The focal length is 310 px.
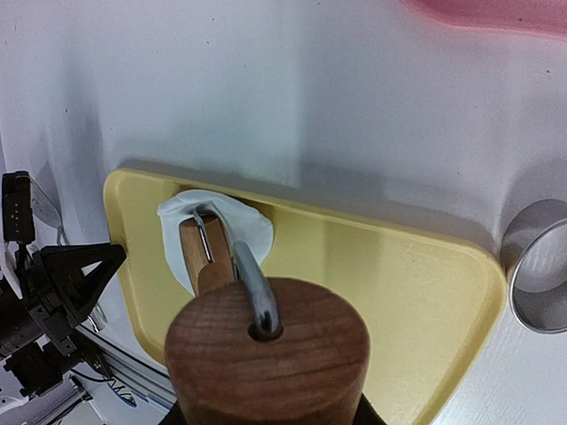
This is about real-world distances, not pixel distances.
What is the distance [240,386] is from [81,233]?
0.356 meters

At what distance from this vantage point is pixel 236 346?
7.3 centimetres

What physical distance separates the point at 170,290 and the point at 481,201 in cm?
25.8

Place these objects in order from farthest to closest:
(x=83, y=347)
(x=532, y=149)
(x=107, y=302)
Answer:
(x=83, y=347) → (x=107, y=302) → (x=532, y=149)

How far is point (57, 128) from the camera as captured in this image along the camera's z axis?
293 millimetres

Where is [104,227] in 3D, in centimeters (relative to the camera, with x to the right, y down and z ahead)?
(-20.0, 2.7, 29.2)

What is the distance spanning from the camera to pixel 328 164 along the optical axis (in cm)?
17.6

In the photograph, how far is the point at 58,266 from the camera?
0.718 feet

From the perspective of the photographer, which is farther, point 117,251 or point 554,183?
point 117,251

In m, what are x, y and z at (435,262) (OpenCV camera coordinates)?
(0.087, 0.035, 0.164)

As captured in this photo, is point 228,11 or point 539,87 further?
point 228,11

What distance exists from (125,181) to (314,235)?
6.86 inches

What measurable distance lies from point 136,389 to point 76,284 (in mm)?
256

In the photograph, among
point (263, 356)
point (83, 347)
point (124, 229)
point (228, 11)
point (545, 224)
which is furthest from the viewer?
point (83, 347)

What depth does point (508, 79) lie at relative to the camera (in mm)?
124

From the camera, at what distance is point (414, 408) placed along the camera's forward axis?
7.70 inches

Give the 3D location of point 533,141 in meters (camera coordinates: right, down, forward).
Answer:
(0.136, -0.034, 0.128)

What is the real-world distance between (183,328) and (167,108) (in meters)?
0.177

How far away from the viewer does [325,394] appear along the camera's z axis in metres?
0.061

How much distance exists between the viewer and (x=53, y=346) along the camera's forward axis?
0.397 m

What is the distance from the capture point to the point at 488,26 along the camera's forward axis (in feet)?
0.377

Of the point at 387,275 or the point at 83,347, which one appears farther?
the point at 83,347

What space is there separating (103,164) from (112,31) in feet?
0.418
